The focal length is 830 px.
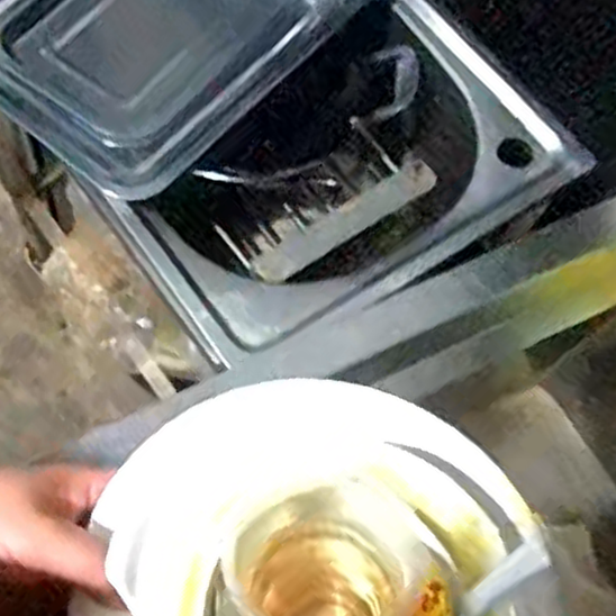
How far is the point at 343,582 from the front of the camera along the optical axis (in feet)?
1.105

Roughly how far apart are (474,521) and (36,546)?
18.6 centimetres

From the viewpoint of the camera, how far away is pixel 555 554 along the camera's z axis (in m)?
0.806

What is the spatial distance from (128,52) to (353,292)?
0.314m

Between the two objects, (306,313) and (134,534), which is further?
(306,313)

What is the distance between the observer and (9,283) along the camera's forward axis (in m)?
1.484

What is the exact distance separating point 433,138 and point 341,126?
8.8 centimetres

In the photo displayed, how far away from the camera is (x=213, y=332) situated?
669mm

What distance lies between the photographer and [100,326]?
1044 mm

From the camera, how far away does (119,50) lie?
78.1 centimetres

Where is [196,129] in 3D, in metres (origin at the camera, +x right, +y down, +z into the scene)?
(-0.104, -0.158, 0.756)

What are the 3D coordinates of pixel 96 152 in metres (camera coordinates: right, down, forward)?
(-0.193, -0.138, 0.741)

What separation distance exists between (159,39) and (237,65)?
78 mm

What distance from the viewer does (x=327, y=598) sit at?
33.5cm

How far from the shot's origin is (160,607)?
311 millimetres

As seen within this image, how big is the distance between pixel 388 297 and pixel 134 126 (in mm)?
277

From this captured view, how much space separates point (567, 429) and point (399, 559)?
1.731 feet

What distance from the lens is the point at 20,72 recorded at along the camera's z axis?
754mm

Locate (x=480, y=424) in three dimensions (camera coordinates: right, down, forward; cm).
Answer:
(16.4, 11.7, 83.9)
